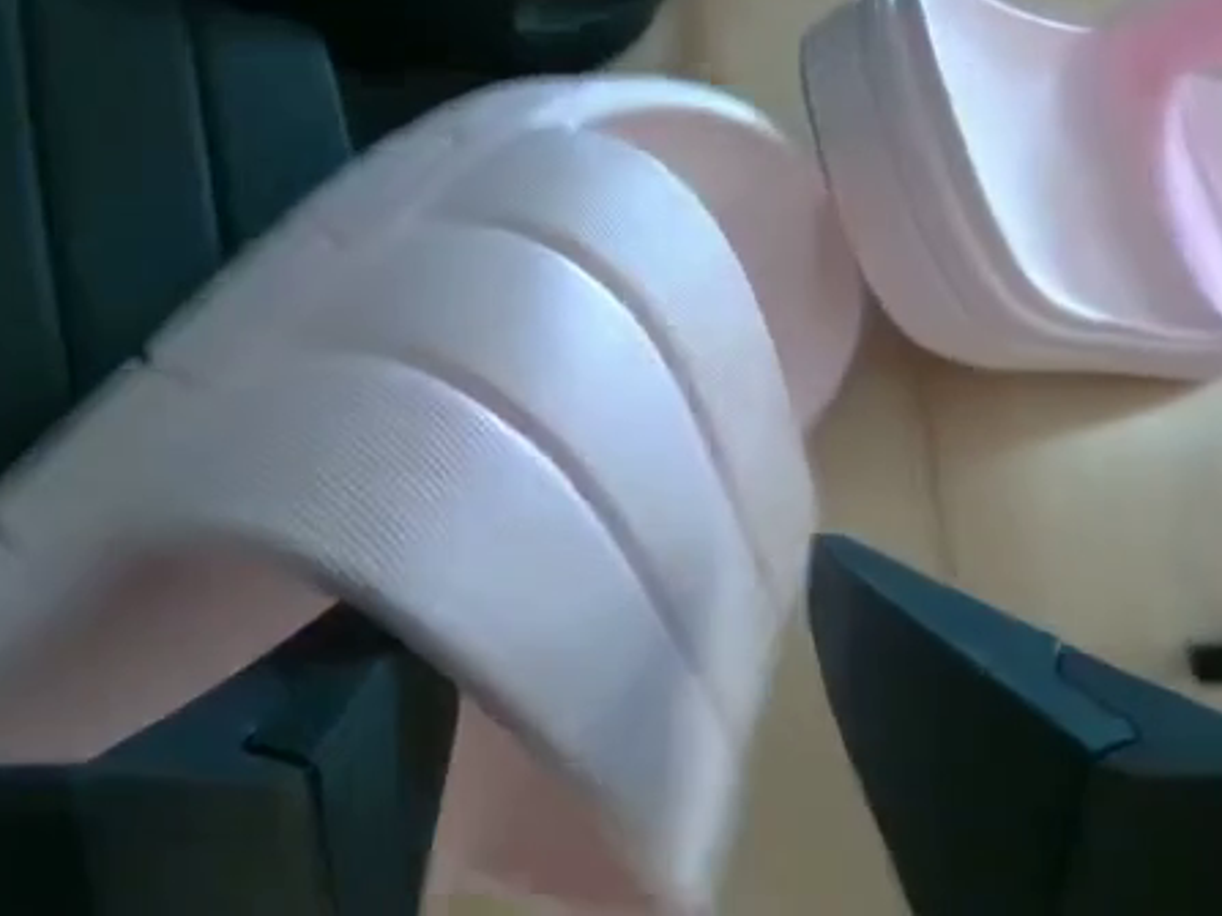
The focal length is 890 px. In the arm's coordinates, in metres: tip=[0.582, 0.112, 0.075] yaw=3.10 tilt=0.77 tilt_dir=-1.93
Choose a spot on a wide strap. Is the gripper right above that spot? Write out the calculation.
Wide strap: at (498, 452)
Spot straight below the gripper: (663, 575)
Error right in the picture ≈ -0.025 m
Error up in the picture ≈ 0.007 m
Picture right, in the arm's axes = (cos(yaw), sin(yaw)) = (cos(3.10), sin(3.10)) = (-0.999, 0.042)
Picture up, in the arm's axes = (-sin(yaw), cos(yaw)) = (-0.042, -0.999)
Move = error right × picture right + error up × picture up = -0.025 × (-0.999, 0.042) + 0.007 × (-0.042, -0.999) = (0.025, -0.008) m
Goal = tip + move = (0.582, 0.112) + (0.025, -0.008) = (0.607, 0.104) m
Length of the move = √(0.025² + (-0.008)²) = 0.026 m
Lined up (within 0.02 m)? 0.026 ≥ 0.02, so no
